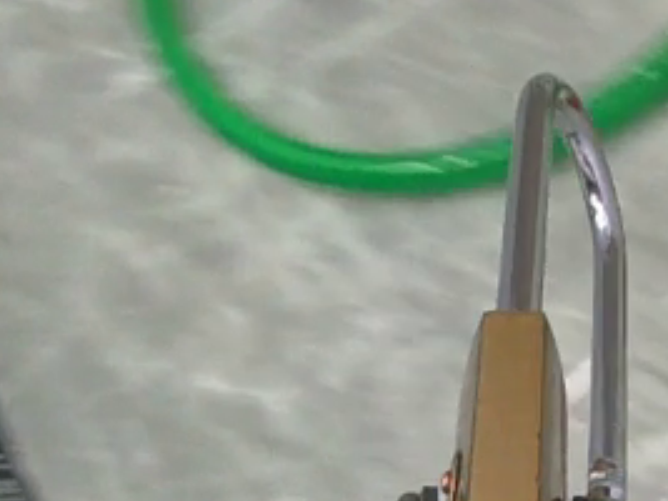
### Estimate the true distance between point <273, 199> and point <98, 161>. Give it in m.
0.084m.

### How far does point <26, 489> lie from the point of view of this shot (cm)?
42.8cm.

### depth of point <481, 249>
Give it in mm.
323mm.

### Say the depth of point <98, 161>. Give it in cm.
42.7cm.

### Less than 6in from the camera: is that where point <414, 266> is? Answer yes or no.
No.

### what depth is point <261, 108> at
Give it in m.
0.382m.

